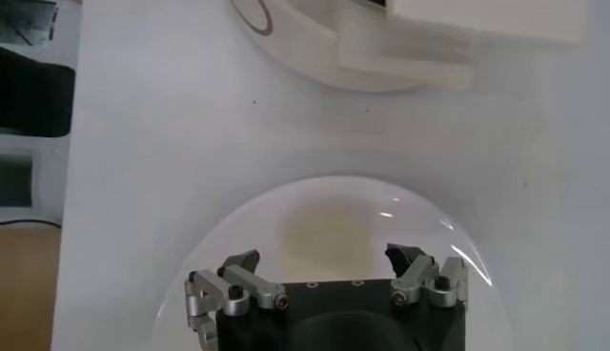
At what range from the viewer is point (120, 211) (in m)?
0.265

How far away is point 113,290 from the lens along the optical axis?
25.8 centimetres

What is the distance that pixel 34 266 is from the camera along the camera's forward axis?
34.67 inches

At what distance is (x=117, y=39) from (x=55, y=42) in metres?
0.672

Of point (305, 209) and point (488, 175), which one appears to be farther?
point (488, 175)

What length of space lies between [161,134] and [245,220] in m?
0.107

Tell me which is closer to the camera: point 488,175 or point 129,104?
point 129,104

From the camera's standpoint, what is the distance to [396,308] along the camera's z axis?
0.146 meters

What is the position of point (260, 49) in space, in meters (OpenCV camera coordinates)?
(-0.045, -0.125, 0.297)

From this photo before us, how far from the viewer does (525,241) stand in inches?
12.74

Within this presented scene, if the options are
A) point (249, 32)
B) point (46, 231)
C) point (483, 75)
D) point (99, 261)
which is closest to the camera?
point (99, 261)

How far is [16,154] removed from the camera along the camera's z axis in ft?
2.285

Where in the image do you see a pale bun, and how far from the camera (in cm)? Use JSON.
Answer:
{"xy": [329, 232], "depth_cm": 28.1}

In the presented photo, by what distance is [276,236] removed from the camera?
0.898ft

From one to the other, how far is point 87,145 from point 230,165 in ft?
0.397

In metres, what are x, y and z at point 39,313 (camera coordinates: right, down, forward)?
(-0.755, 0.370, 0.875)

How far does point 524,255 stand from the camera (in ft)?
1.056

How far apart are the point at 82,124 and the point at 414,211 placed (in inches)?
11.95
